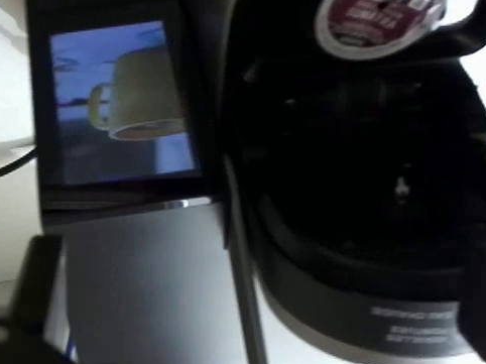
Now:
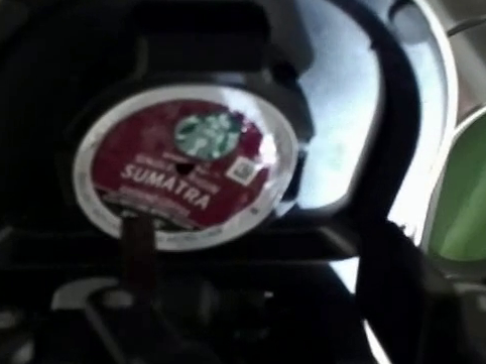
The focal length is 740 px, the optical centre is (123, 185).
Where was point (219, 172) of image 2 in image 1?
[404, 5]
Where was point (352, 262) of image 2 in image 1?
[475, 56]
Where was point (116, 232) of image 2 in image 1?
[335, 51]
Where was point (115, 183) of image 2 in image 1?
[341, 19]
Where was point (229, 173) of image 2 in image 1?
[410, 5]
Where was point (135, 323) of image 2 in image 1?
on the gripper
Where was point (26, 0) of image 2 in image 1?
out of view
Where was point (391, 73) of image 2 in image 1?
out of view
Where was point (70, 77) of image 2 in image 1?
out of view
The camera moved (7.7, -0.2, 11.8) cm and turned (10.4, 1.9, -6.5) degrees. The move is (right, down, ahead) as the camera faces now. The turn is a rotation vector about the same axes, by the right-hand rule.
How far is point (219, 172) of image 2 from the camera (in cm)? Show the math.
Match in image 1: (404, 5)
Lens distortion: small
Corrected for the turn = (404, 5) rotated by (-10.4, -1.9, 6.5) degrees = (381, 174)
Disparity in x = 381 - 219 = 162 px
Pixels from centre = 381 - 123 = 258 px
Depth = (focal length * move right - pixels from centre * move ahead) / disparity = (740 * 7.7 - 258 * 11.8) / 162 = (5698 - 3044.4) / 162 = 2653.6 / 162 = 16.4 cm
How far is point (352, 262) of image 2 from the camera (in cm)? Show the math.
Match in image 1: (475, 56)
Lens distortion: small
Corrected for the turn = (475, 56) rotated by (-10.4, -1.9, 6.5) degrees = (446, 230)
Disparity in x = 446 - 352 = 94 px
Pixels from centre = 446 - 123 = 323 px
Depth = (focal length * move right - pixels from centre * move ahead) / disparity = (740 * 7.7 - 323 * 11.8) / 94 = (5698 - 3811.4) / 94 = 1886.6 / 94 = 20.1 cm
